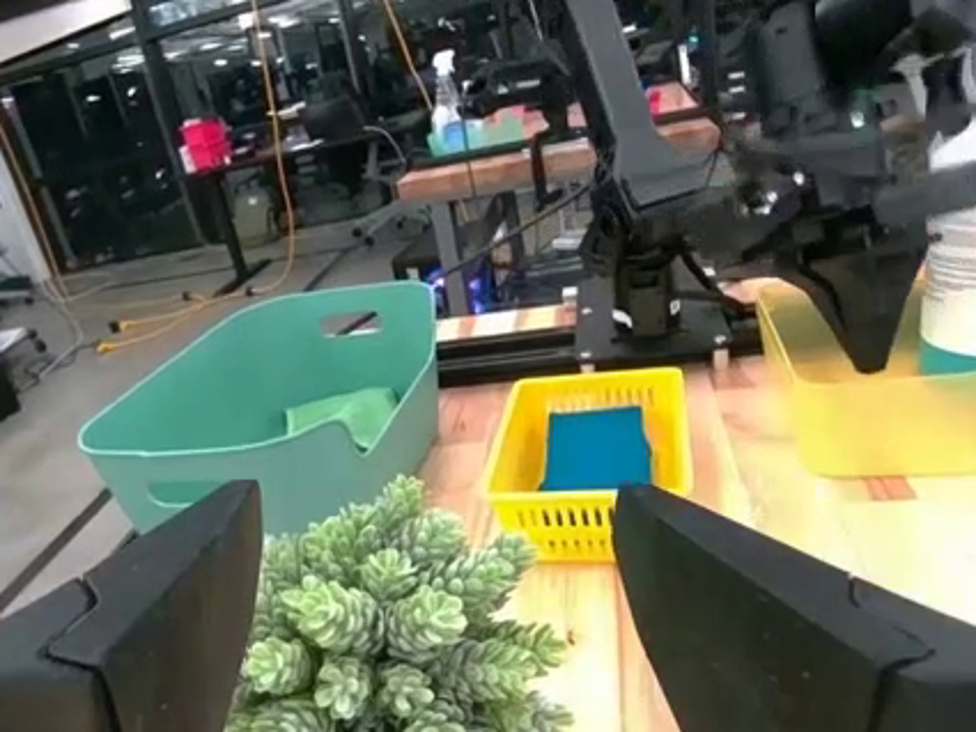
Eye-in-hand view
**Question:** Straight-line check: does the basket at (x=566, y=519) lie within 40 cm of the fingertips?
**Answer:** Yes.

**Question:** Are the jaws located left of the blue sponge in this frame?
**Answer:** Yes.

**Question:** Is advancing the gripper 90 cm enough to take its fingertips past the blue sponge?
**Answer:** Yes.

